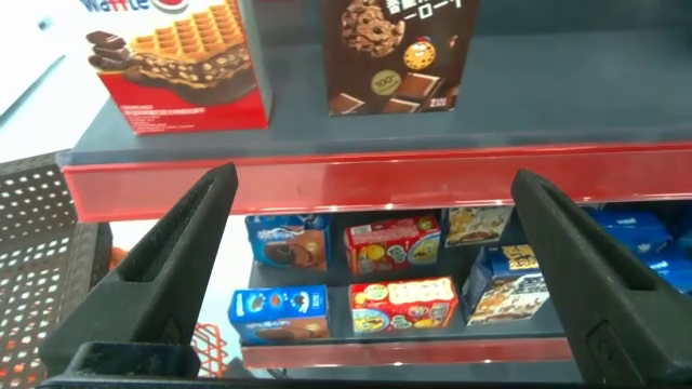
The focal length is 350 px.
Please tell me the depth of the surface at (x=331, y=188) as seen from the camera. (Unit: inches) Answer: Approximately 9.3 inches
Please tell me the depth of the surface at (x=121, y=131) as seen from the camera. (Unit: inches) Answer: Approximately 9.7 inches
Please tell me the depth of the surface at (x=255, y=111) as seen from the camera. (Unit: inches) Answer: Approximately 9.2 inches
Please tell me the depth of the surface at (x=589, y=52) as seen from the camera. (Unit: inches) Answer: Approximately 11.6 inches
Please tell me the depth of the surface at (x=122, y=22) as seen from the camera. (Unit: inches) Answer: Approximately 7.3 inches
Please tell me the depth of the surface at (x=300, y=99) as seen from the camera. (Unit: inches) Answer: Approximately 10.3 inches
